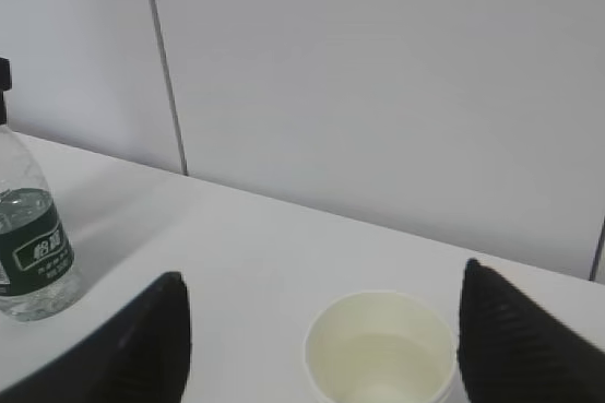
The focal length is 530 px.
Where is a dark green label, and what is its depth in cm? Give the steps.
Pixel: (22, 259)
Edges: (3, 204), (37, 290)
Size in pixels = √((37 - 3)² + (290 - 204)²) = 92 px
Actual size ≈ 6.6 cm
Distance from the camera = focal length × actual size / size in pixels = 530 × 6.6 / 92 = 38.0 cm
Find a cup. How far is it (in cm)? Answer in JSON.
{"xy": [378, 347], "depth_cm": 29.9}
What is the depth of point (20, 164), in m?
0.371
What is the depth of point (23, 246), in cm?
36.6
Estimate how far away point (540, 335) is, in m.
0.088
